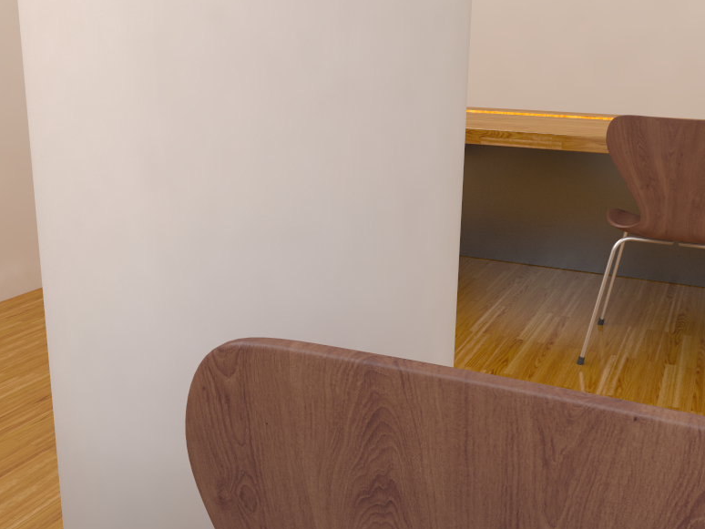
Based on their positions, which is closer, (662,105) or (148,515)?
(148,515)

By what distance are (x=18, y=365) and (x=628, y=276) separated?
2153 mm

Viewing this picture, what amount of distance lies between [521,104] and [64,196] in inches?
176

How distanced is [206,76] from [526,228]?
271 cm

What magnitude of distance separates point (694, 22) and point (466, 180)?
2.04 m

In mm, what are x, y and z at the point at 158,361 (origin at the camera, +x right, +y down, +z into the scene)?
(-162, 81, 675)

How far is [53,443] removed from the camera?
1777 millimetres

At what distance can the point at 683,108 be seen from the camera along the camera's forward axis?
449 cm

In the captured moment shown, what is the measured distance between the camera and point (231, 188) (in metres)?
0.63

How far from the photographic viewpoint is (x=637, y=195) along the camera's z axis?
6.89 feet

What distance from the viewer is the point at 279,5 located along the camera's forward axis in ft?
1.95

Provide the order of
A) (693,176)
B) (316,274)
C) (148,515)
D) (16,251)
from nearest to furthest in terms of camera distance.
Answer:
(316,274) → (148,515) → (693,176) → (16,251)

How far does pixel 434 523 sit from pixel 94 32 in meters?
0.44

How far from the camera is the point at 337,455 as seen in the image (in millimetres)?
481

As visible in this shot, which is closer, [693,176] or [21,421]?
[21,421]

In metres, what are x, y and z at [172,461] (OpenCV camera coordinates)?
(-0.15, 0.17, 0.70)

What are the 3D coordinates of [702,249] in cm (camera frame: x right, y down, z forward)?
(128, -5, 294)

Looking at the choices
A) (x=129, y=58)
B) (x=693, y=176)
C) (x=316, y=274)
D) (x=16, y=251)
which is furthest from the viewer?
(x=16, y=251)

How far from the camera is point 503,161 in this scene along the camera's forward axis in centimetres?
317

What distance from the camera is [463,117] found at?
761 mm

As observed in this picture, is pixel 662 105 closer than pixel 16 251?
No

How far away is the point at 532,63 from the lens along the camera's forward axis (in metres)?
4.79

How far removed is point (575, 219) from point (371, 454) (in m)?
2.78
